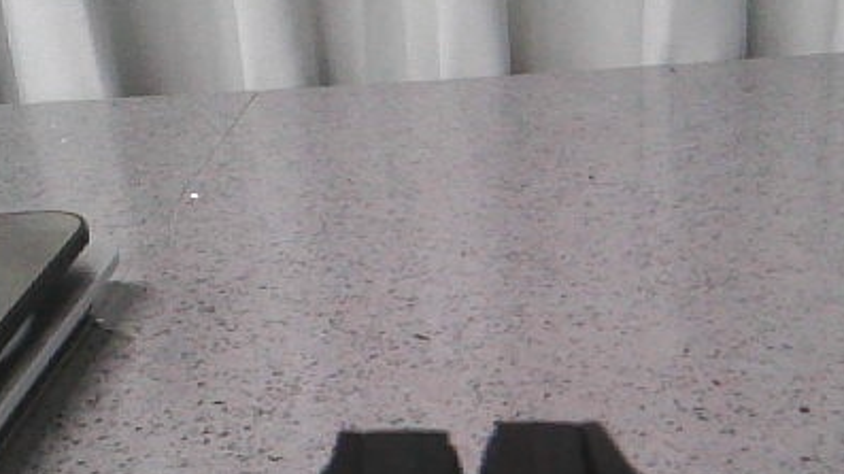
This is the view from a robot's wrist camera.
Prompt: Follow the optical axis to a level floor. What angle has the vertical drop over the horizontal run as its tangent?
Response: 23 deg

